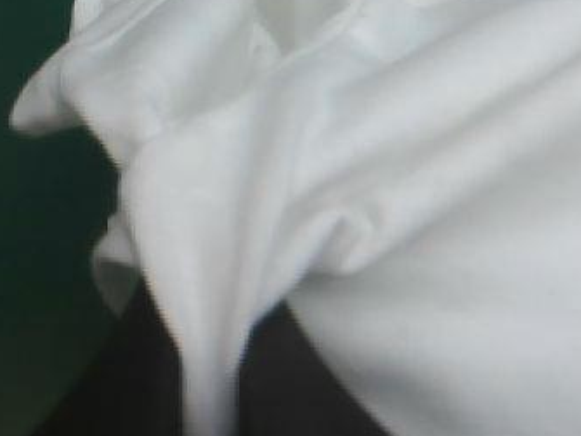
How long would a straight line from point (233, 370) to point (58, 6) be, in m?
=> 0.230 m
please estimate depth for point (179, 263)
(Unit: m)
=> 0.106 m
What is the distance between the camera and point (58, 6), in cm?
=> 29.0 cm
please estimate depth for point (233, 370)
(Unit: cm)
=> 9.3 cm
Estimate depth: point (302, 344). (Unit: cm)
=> 9.6 cm
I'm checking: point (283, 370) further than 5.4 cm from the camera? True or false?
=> true
